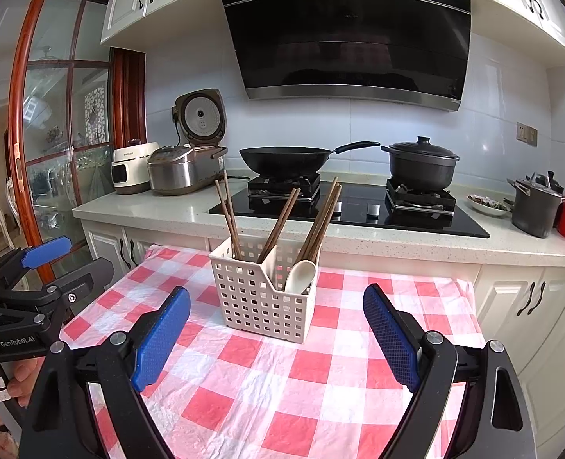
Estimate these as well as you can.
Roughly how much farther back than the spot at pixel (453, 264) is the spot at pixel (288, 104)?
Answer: 0.512 m.
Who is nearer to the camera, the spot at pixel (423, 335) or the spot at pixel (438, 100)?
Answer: The spot at pixel (423, 335).
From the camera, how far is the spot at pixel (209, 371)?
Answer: 0.306 m.
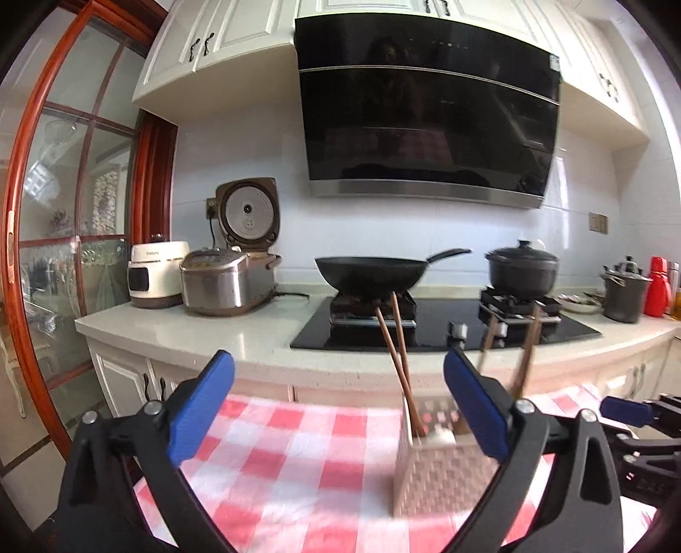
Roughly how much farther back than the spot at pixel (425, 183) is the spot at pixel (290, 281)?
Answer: 0.220 m.
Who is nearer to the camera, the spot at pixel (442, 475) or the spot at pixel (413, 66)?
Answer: The spot at pixel (442, 475).
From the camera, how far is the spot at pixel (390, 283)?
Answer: 0.621 m.
